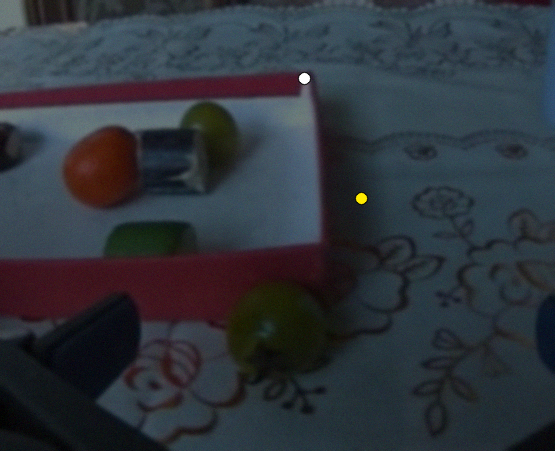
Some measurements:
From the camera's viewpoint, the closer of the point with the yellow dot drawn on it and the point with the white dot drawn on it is the point with the yellow dot drawn on it.
